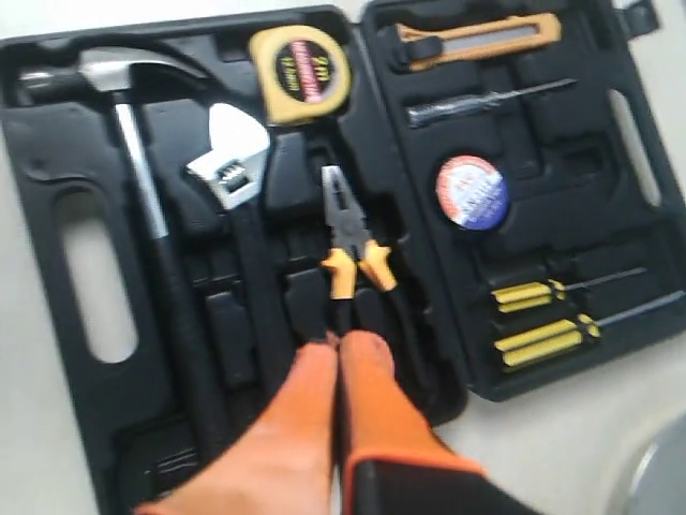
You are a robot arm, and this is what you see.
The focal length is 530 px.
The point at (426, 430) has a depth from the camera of 0.081 m.
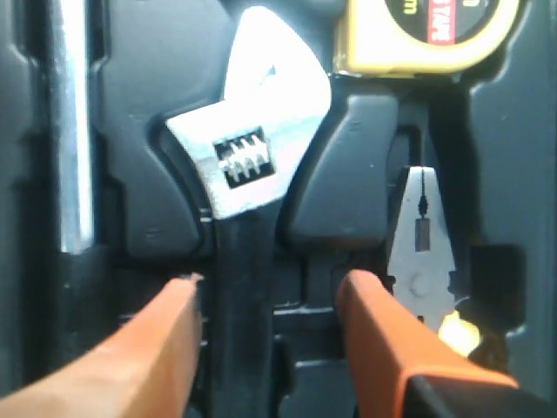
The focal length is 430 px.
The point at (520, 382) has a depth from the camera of 0.151 m.
